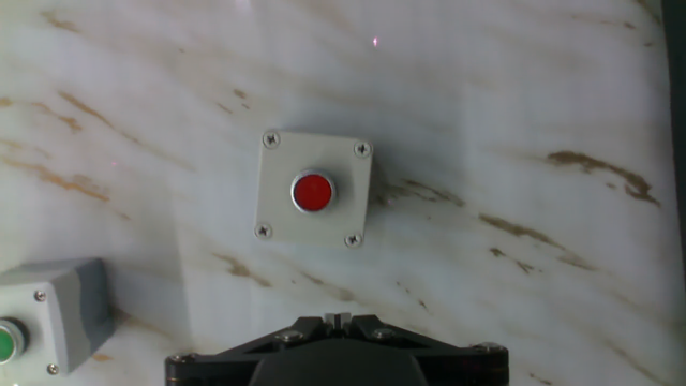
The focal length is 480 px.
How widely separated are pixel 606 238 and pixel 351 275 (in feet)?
0.71

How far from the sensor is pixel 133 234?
0.41 meters

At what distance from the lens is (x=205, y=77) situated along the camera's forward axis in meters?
0.39

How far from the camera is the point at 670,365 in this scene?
42.5cm

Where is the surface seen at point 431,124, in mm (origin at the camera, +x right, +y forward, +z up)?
(70, 394, 52)

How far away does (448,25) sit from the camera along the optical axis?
38.3 centimetres

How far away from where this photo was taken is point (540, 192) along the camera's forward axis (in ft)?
1.32

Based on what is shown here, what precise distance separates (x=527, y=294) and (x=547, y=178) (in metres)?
0.10

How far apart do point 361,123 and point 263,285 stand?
0.525 feet

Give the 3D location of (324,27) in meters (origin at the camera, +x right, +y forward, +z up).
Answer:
(-0.017, 0.383, 0.127)

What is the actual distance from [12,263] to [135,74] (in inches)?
7.54

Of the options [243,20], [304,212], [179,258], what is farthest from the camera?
[179,258]

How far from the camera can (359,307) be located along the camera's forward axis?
1.362ft

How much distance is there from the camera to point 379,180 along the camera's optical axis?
40.0 cm

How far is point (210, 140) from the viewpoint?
39.5 cm

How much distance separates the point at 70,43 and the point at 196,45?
99 mm

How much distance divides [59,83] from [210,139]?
0.413ft

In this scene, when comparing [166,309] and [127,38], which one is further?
[166,309]

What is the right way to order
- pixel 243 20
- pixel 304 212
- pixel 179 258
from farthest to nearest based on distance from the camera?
1. pixel 179 258
2. pixel 243 20
3. pixel 304 212

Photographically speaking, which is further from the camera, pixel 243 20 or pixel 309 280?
pixel 309 280

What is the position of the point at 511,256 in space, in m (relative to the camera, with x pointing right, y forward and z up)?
(0.140, 0.410, -0.058)

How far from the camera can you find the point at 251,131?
39.4 centimetres
